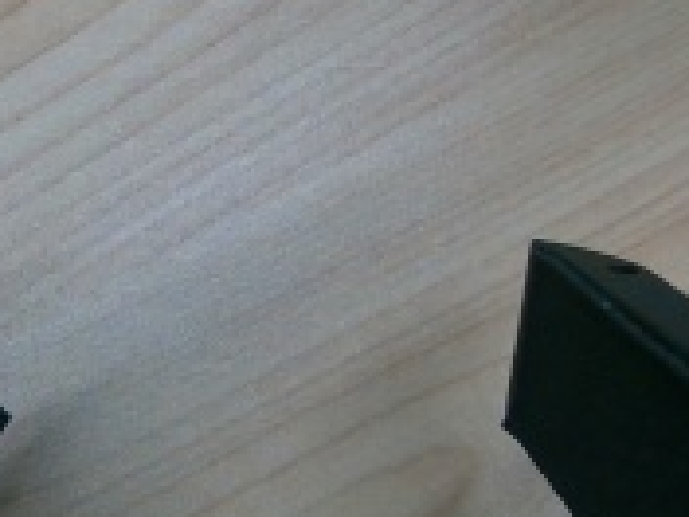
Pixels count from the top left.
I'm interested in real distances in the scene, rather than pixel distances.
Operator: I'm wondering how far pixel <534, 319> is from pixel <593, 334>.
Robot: 1.1 centimeters
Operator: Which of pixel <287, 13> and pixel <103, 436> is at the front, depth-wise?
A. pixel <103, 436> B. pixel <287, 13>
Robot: A
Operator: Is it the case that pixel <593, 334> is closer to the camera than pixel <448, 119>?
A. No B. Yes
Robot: B
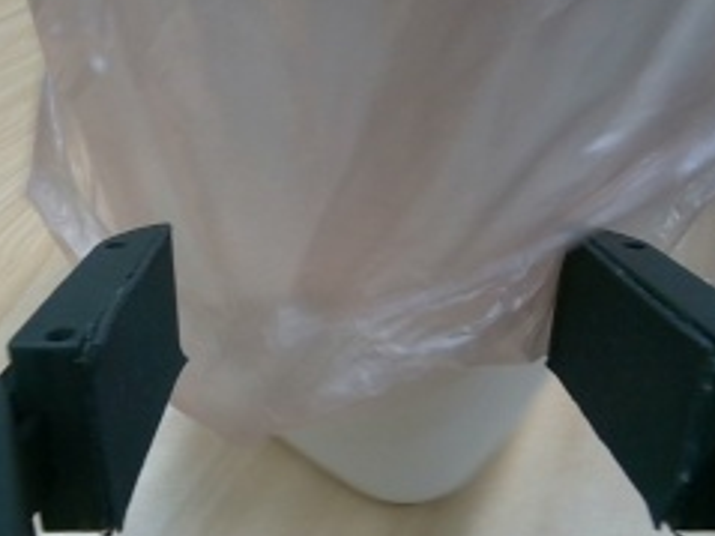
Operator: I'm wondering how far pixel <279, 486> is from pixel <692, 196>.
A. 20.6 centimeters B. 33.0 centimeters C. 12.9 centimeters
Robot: C
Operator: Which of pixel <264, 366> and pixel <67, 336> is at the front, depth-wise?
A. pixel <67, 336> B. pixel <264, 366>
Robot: A
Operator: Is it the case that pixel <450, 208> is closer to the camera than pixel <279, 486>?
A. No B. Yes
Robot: B
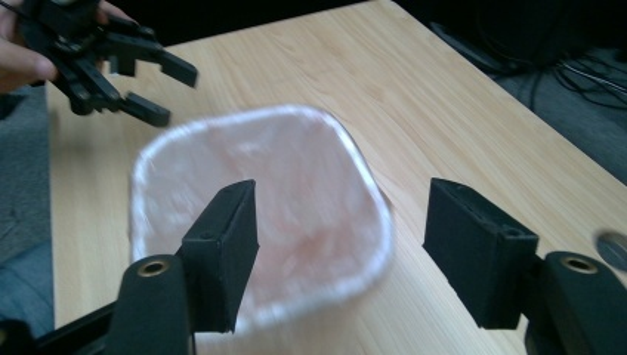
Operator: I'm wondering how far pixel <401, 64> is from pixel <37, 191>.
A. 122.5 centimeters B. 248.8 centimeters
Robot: A
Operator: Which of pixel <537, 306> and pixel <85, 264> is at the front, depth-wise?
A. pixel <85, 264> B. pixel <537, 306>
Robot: B
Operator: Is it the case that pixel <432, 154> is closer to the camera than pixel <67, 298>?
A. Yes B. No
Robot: B
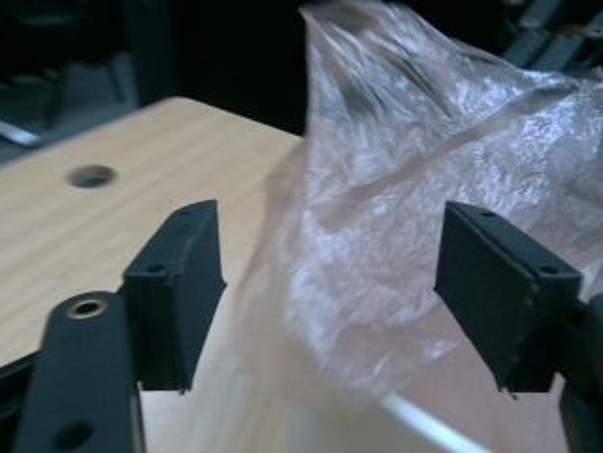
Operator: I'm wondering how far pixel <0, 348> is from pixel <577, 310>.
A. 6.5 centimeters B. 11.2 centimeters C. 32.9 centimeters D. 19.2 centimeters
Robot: C
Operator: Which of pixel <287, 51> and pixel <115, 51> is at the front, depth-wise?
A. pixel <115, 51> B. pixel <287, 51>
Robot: B
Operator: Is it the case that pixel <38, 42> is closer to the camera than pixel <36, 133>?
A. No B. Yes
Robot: A
